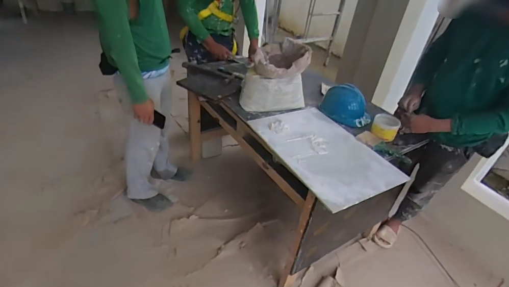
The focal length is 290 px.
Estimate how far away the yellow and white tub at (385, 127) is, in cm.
136.6
